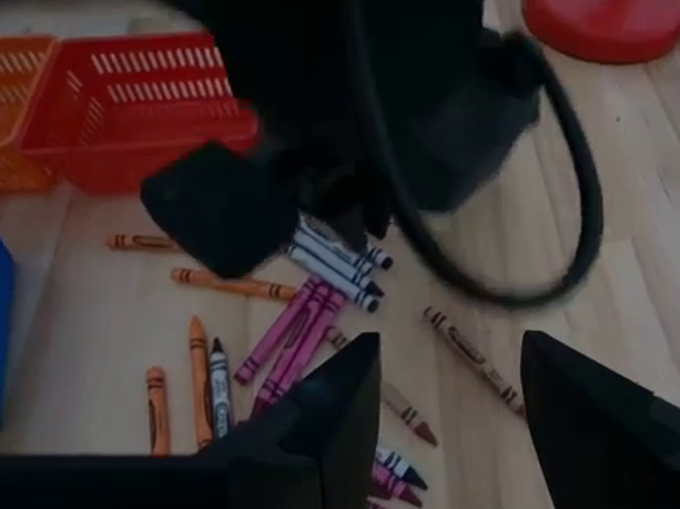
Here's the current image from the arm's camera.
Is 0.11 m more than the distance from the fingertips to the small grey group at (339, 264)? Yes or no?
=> no
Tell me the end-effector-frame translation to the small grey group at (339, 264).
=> left 0.054 m / down 0.058 m / forward 0.212 m
